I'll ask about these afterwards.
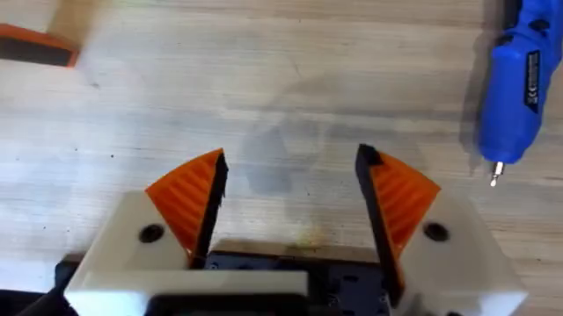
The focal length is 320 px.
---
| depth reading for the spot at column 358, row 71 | 0.317 meters |
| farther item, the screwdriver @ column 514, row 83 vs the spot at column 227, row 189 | the spot at column 227, row 189 |
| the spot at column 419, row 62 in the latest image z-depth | 0.314 meters |
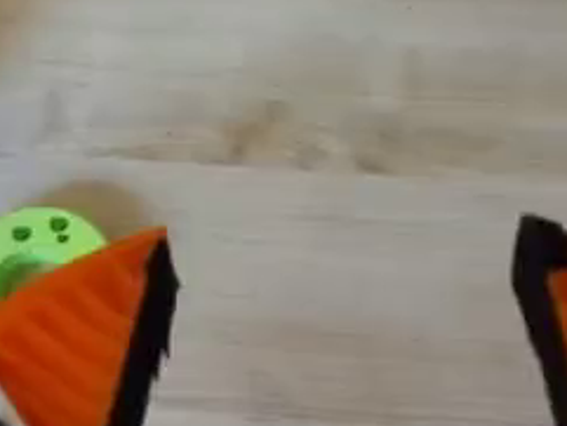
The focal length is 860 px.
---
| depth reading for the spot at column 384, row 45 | 0.499 meters |
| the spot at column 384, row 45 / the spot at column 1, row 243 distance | 0.237 meters |
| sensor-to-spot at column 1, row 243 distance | 0.436 meters |
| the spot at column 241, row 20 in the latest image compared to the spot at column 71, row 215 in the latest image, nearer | the spot at column 71, row 215 in the latest image |
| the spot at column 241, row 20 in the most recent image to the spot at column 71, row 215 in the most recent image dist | 0.159 meters |
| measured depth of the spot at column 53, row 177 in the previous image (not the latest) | 0.346 meters |
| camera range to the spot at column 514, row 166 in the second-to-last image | 0.325 meters |
